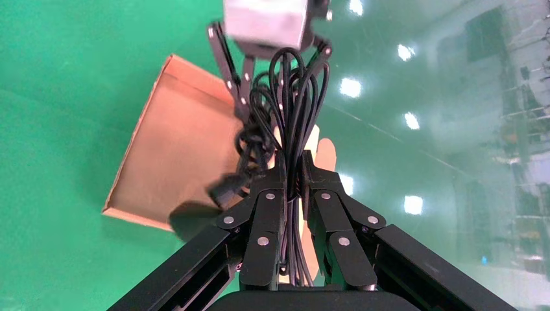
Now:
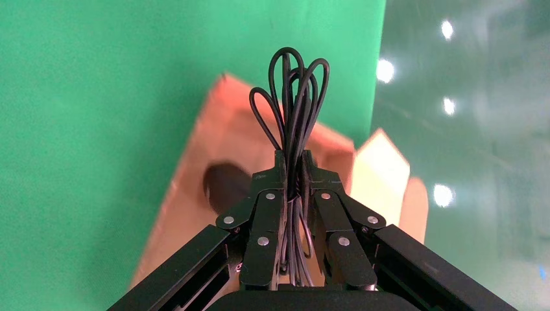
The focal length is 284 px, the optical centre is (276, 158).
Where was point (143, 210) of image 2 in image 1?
[121, 137]
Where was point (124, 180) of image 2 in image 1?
[109, 117]
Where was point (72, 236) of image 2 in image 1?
[74, 147]
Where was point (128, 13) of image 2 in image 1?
[113, 13]
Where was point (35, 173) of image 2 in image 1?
[51, 106]
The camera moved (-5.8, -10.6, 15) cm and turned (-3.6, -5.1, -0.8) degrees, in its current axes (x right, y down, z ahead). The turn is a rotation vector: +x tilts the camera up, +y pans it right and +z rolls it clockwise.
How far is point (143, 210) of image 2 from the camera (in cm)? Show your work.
Match in image 1: (121, 137)
Lens distortion: small
Without the rotation = (121, 137) rotated by (3.6, 5.1, 0.8) degrees = (152, 118)
Disparity in y = 118 - 210 = -92 px
Pixels from centre = 118 - 158 = -40 px
Depth = (focal length * move down - pixels from centre * move ahead) / disparity = (284 * (-10.6) - (-40) * 15) / (-92) = (-3010.4 - (-600)) / (-92) = -2410.4 / (-92) = 26.2 cm
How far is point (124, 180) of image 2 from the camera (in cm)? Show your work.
Match in image 1: (109, 117)
Lens distortion: small
Without the rotation = (109, 117) rotated by (3.6, 5.1, 0.8) degrees = (140, 99)
Disparity in y = 99 - 180 = -81 px
Pixels from centre = 99 - 158 = -59 px
Depth = (focal length * move down - pixels from centre * move ahead) / disparity = (284 * (-10.6) - (-59) * 15) / (-81) = (-3010.4 - (-885)) / (-81) = -2125.4 / (-81) = 26.2 cm
